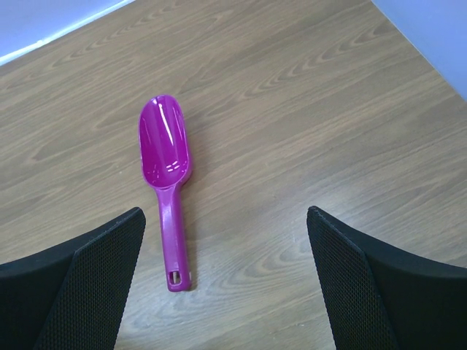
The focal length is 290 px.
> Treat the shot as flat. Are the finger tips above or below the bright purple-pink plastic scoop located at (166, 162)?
Below
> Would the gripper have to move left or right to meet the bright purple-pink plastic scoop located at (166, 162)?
Left
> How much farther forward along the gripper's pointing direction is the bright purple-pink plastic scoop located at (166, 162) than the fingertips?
Roughly 6.4 inches
